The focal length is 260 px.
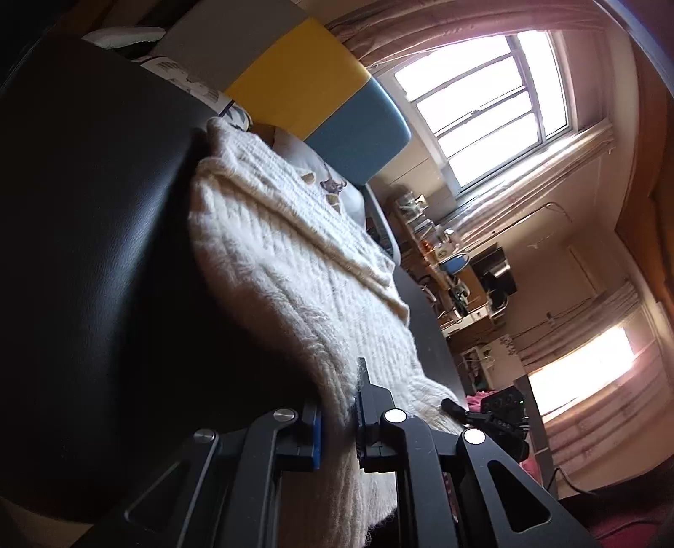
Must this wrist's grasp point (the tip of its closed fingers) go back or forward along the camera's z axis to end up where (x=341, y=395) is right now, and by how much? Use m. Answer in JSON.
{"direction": "back", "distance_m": 0.033}

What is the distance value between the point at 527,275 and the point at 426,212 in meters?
1.866

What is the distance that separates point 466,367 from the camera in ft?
8.232

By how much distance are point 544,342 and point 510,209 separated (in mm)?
1769

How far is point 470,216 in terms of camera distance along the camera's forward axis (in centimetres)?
161.2

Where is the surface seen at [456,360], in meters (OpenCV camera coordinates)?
(1.322, 0.726, 2.593)

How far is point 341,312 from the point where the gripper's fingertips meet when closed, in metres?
0.179

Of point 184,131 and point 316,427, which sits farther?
point 184,131

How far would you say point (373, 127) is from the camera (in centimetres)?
93.5

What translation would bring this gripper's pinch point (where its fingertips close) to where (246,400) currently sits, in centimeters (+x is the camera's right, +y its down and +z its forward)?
(-6.8, 4.6, 4.9)

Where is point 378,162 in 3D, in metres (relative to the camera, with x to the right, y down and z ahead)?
(0.193, -0.605, 1.069)

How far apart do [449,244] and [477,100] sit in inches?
40.65

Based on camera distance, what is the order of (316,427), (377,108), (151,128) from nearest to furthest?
(316,427), (151,128), (377,108)

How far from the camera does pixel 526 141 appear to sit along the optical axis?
1.324 meters

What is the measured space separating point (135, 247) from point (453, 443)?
0.229 metres

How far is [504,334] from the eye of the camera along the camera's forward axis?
255.0 centimetres

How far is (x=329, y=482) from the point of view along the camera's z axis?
90 millimetres

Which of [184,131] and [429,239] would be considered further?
[429,239]

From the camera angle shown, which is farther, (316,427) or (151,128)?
(151,128)

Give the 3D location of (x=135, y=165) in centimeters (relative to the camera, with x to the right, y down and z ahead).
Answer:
(-19.9, -12.8, 17.6)

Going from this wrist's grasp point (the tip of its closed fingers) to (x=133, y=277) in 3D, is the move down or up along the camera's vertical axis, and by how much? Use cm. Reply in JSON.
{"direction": "up", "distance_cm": 4.7}

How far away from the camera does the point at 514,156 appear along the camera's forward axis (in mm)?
1447

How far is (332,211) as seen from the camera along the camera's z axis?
424 millimetres

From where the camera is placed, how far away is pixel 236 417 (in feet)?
0.541

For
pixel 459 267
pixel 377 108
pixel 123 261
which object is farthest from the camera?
pixel 459 267

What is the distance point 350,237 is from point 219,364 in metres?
0.318

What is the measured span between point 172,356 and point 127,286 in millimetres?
60
